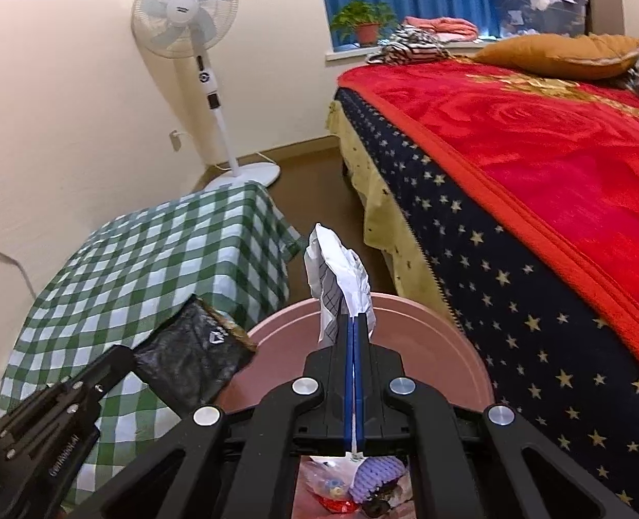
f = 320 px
Locate an orange cushion with one point. Not visible? Then just say "not visible".
(558, 52)
How far away from the viewer does the bed at pixel (608, 199) sit? Give it in inches. Not visible? Then just say "not visible".
About 5.7 inches.
Locate a potted plant and estimate the distance from the camera (inches). Not visible? Then just say "not visible".
(365, 21), 53.1 inches
I'd like the distance from the camera to point (555, 14). Give it in inches.
About 42.5 inches.
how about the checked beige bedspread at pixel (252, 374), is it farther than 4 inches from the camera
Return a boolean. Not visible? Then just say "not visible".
not visible
What distance separates point (435, 285) from the camera? Give it in inches.
About 12.2 inches.
